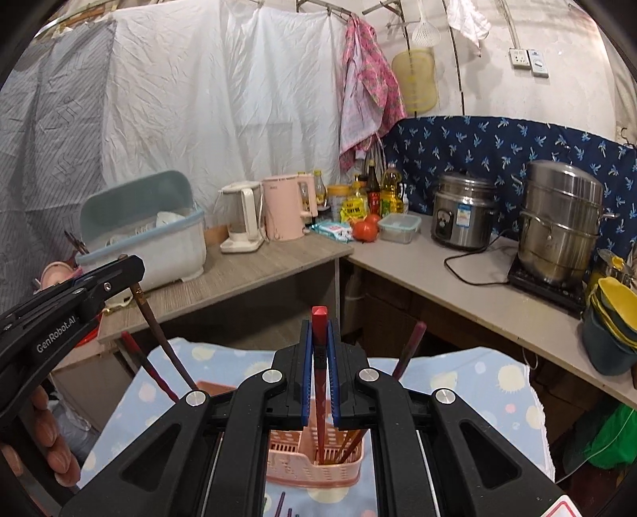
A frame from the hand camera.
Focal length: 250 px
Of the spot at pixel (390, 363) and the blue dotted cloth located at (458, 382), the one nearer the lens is the blue dotted cloth located at (458, 382).
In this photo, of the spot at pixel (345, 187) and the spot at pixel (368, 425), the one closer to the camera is the spot at pixel (368, 425).
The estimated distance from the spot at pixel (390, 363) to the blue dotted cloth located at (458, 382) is 13 cm.
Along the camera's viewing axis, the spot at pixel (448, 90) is 87 cm out.
